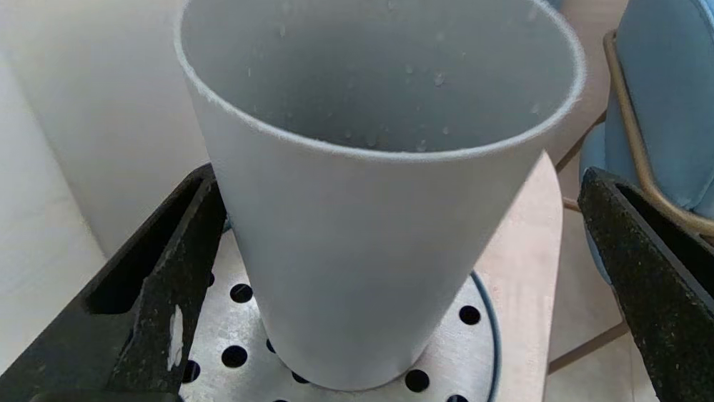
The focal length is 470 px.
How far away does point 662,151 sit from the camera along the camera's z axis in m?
0.60

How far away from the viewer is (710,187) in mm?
526

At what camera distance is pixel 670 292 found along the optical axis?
0.08 m

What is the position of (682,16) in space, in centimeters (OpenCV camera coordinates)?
(38.9, -22.1, 54.1)

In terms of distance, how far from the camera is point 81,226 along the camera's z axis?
11.4 centimetres

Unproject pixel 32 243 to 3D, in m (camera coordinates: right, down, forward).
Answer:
(-0.074, 0.010, 0.108)

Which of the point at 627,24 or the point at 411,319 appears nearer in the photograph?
the point at 411,319

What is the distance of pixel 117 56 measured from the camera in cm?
11.0

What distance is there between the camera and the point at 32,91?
3.59 inches

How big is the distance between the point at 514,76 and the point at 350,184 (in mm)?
59

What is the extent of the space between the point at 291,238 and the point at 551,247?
0.22 meters

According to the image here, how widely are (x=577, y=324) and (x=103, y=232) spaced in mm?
1150

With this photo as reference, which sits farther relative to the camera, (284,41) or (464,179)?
(284,41)

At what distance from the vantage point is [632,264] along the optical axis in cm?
9.5

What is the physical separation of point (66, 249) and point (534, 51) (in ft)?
0.39

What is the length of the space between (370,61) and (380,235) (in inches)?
2.66

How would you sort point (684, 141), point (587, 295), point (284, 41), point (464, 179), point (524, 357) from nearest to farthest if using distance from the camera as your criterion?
point (464, 179) → point (284, 41) → point (524, 357) → point (684, 141) → point (587, 295)

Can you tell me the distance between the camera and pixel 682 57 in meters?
0.55

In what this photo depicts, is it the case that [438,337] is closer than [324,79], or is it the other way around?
[324,79]

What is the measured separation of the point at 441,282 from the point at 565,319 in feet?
3.69

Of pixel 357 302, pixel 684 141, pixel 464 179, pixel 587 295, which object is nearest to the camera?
pixel 464 179

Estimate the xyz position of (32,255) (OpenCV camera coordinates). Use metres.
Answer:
(-0.076, 0.013, 0.110)

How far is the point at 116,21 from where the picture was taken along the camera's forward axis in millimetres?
108
